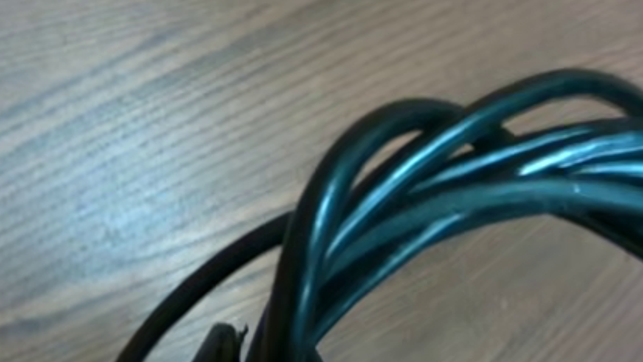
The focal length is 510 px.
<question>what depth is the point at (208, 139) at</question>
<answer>It's 30.3 centimeters away.</answer>
